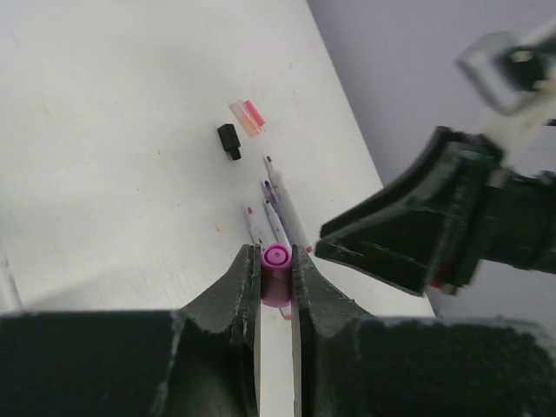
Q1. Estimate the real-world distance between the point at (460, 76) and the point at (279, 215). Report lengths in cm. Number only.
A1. 42.5

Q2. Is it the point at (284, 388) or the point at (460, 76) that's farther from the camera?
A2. point at (460, 76)

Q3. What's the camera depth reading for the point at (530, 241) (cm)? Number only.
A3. 20.2

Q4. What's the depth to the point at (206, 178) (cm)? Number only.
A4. 29.3

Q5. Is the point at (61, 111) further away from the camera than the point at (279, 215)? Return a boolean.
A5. false

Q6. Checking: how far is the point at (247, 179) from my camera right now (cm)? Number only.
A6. 33.4

